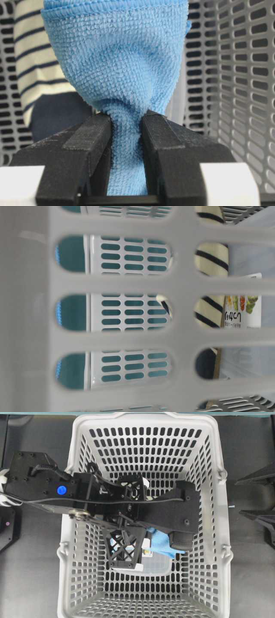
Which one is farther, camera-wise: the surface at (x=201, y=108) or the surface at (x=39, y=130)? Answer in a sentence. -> Measured from the camera, the farther of the surface at (x=201, y=108) and the surface at (x=39, y=130) is the surface at (x=201, y=108).
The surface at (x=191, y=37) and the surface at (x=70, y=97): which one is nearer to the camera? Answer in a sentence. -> The nearer to the camera, of the surface at (x=191, y=37) and the surface at (x=70, y=97), is the surface at (x=70, y=97).
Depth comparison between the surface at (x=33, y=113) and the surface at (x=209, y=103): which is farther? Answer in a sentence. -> Of the two, the surface at (x=33, y=113) and the surface at (x=209, y=103), the farther is the surface at (x=209, y=103).
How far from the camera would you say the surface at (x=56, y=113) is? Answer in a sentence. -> The surface at (x=56, y=113) appears at a camera distance of 12.1 in.
